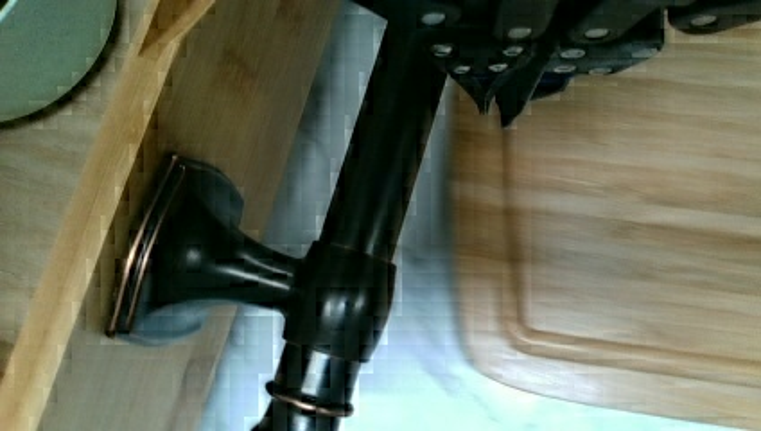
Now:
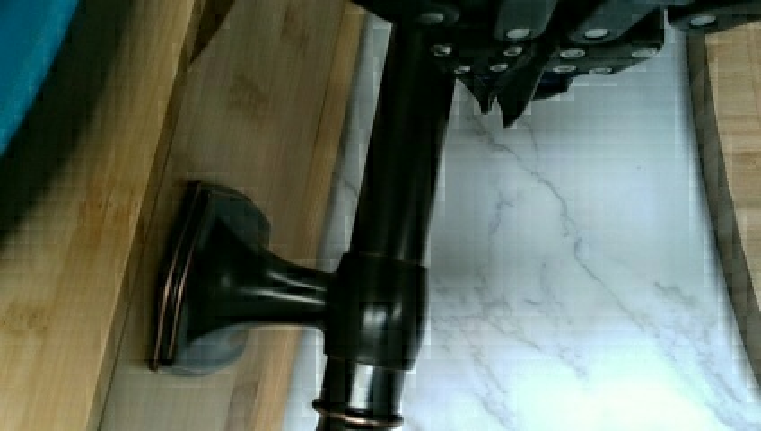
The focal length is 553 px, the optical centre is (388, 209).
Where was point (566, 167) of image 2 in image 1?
[328, 133]
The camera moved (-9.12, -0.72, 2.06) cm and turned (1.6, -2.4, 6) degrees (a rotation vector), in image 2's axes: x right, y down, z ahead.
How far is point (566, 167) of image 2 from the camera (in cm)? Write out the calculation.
Match in image 1: (328, 133)
Lens distortion: small
With the camera's turn undone = (328, 133) rotated by (-1.6, 2.4, -6) degrees = (345, 154)
Disparity in x = 345 - 566 = -221 px
Pixels from centre = 345 - 388 = -43 px
Depth = (focal length * move right - pixels from centre * move ahead) / disparity = (553 * (-9.12) - (-43) * 2.06) / (-221) = (-5043.36 - (-88.58)) / (-221) = -4954.78 / (-221) = 22.4 cm
